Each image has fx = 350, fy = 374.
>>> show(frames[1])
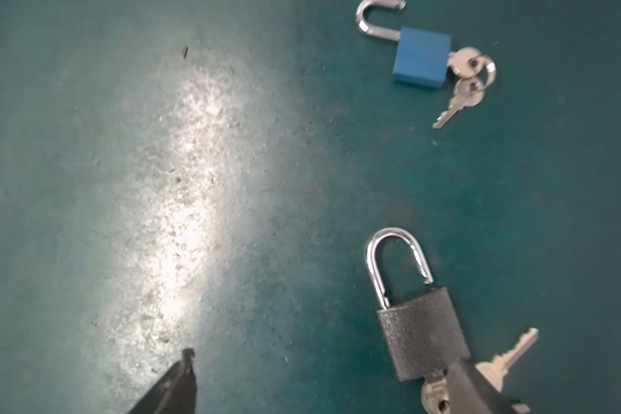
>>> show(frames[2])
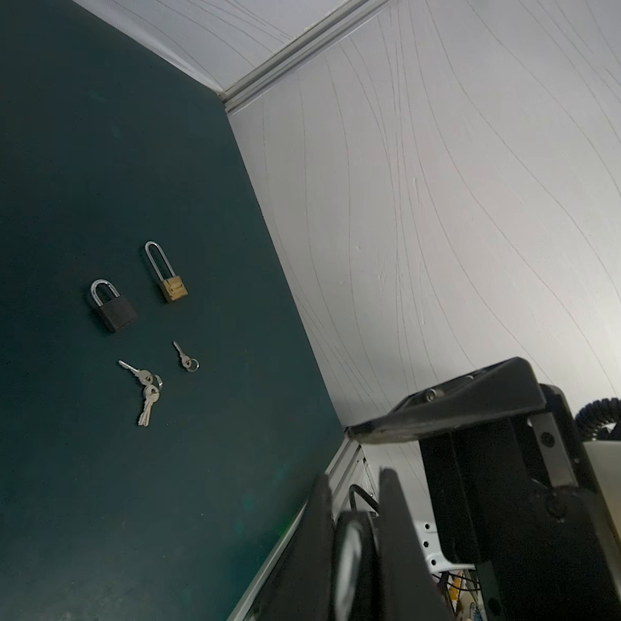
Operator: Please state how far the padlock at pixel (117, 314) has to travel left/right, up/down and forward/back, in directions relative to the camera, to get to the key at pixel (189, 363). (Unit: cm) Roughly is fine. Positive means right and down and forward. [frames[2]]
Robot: (4, 6, 7)
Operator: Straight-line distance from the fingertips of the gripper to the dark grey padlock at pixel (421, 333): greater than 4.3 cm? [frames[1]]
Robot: yes
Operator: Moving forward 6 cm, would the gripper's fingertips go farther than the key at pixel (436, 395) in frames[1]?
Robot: yes
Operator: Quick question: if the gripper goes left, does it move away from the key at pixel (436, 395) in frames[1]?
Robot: yes
